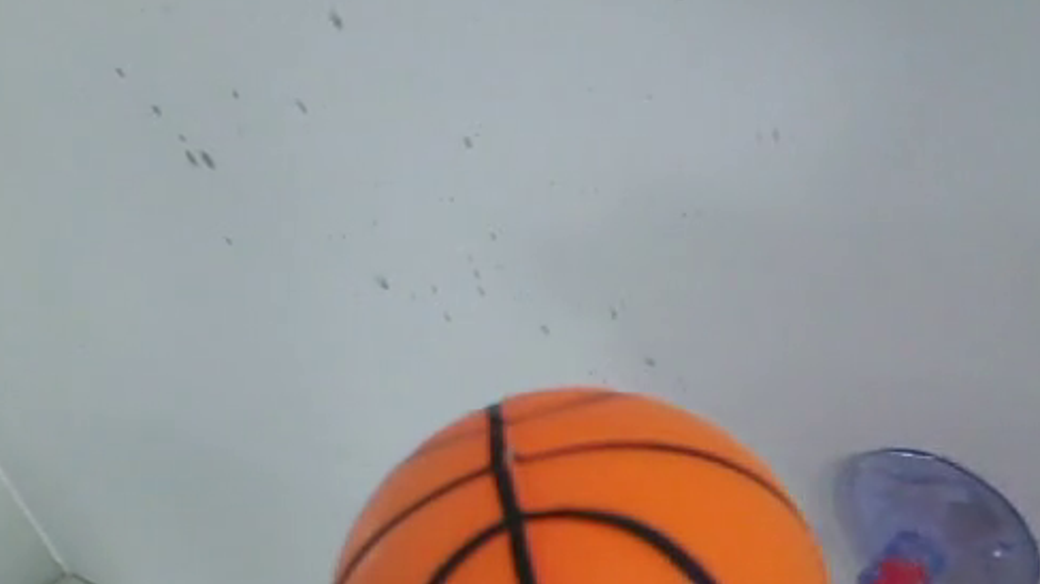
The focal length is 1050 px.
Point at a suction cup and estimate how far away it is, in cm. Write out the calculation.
Location: (917, 510)
Edges: (848, 531), (1031, 536)
Span in the image = √((1031 − 848)² + (536 − 531)²) = 183 px
True span ≈ 3.6 cm
Distance from the camera = focal length × true span ÷ span in the image = 1050 × 3.6 ÷ 183 = 20.7 cm
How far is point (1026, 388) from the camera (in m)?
0.174
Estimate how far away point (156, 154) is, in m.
0.323
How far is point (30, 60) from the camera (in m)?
0.338
